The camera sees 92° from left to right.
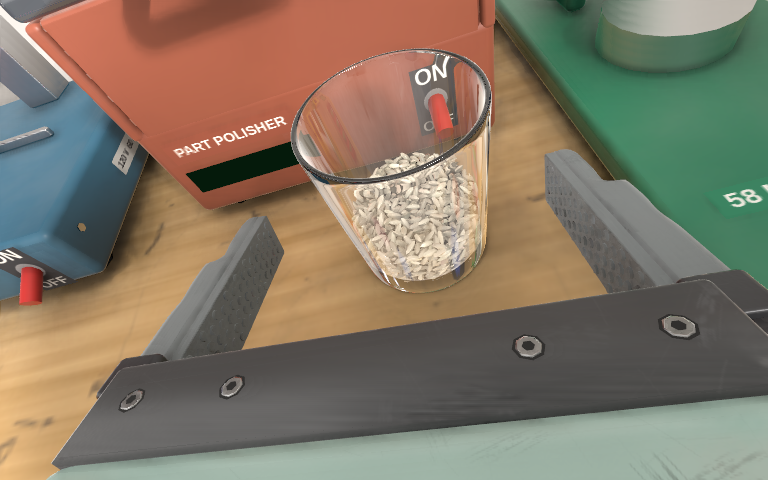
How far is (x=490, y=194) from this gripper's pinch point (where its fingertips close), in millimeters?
94

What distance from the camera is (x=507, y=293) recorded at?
18.7 cm

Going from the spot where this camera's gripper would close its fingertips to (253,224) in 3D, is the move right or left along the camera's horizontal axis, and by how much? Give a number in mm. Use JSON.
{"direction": "left", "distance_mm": 60}

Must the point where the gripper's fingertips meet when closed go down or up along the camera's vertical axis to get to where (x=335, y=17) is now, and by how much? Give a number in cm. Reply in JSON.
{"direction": "up", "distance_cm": 9.2}

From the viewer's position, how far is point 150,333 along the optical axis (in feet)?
0.753

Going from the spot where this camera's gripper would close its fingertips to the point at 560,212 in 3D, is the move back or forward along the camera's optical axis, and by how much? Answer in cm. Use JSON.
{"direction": "back", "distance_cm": 2.3}

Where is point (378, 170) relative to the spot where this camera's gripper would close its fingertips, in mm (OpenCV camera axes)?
(-10, -25, 56)

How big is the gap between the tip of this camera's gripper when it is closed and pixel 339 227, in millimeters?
95

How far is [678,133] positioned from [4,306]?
0.456m

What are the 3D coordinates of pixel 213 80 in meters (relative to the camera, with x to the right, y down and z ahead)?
(-0.088, -0.082, 0.193)

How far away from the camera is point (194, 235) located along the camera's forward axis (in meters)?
0.271

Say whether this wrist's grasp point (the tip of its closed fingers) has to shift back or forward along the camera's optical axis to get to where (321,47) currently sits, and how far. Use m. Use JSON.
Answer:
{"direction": "forward", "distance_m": 0.035}

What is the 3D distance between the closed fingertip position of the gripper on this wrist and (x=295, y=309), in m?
0.099

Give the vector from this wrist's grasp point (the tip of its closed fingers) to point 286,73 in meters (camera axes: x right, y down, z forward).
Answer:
(-0.058, -0.074, 0.043)

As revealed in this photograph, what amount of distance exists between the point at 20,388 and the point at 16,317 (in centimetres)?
6.6

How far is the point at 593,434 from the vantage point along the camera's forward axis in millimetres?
44

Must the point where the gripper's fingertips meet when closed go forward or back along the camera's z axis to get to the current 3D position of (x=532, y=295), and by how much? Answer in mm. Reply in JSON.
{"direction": "forward", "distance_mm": 31}

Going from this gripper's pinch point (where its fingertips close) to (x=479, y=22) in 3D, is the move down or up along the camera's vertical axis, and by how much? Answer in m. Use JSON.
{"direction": "up", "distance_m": 0.097}

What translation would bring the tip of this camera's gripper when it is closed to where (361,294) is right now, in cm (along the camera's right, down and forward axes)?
(-2.0, 4.3, 5.6)

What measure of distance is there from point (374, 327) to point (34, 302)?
222 mm
